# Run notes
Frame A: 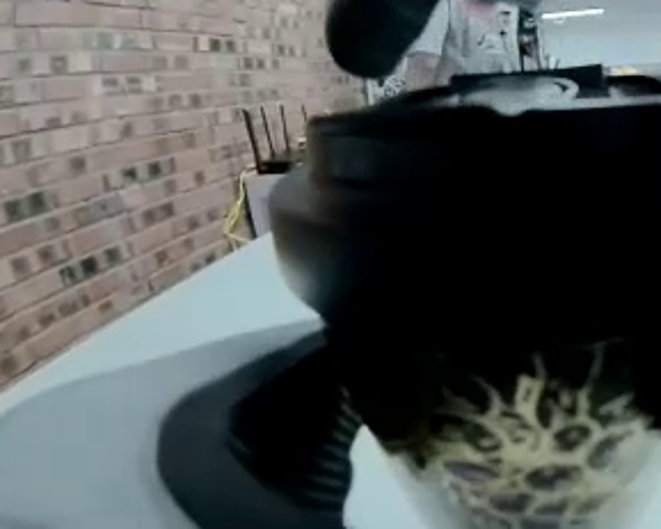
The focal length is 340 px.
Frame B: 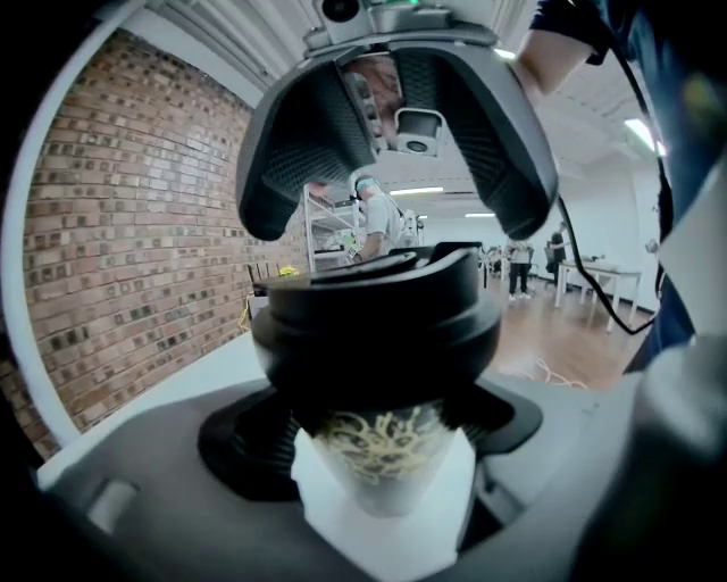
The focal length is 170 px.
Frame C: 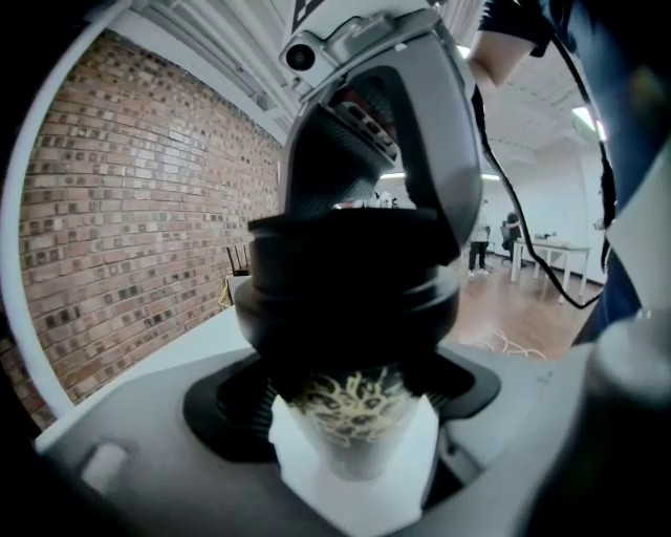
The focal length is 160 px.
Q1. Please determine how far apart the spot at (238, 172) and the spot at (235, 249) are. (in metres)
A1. 0.70 meters

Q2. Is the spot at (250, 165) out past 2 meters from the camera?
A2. nope

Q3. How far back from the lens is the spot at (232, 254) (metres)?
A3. 1.11 meters

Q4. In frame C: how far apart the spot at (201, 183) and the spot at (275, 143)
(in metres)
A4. 1.32 meters

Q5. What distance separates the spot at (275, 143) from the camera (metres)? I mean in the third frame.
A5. 1.66 meters

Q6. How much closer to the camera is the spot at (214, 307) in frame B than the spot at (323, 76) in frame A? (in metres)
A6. 0.71 meters

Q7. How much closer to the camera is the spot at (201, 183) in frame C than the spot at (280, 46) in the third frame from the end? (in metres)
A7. 0.48 meters

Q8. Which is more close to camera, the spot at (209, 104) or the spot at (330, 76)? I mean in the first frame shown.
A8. the spot at (209, 104)

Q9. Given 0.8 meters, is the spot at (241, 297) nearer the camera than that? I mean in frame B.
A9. nope

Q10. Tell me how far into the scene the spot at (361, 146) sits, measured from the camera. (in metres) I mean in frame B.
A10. 0.10 meters

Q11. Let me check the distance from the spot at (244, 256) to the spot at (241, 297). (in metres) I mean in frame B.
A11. 0.30 meters

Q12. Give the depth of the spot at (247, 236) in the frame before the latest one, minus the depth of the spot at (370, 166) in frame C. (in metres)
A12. 0.94 meters

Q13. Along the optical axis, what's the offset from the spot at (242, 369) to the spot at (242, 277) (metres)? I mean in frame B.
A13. 0.74 meters

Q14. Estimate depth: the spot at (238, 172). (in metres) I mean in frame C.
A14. 1.15 meters

